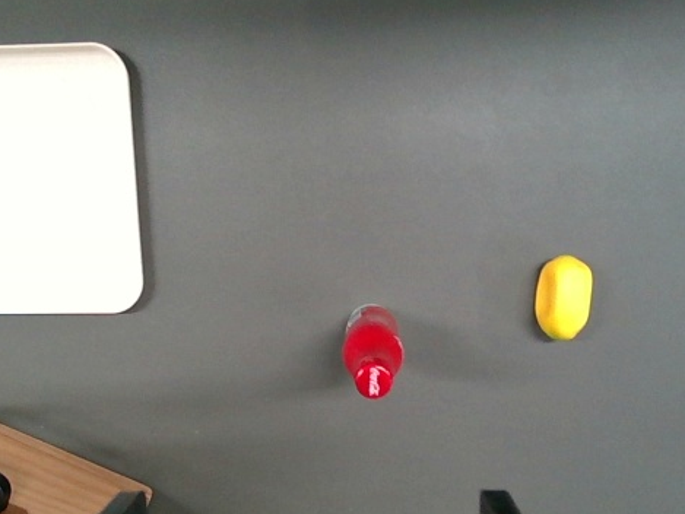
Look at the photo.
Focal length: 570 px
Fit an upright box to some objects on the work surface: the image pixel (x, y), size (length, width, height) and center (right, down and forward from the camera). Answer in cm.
- red bottle: [373, 346], [4.8, 4.6, 15.8], [2.5, 7.6, 50.0] cm
- yellow object: [563, 304], [7.9, 4.6, 3.9], [21.6, 4.0, 55.4] cm

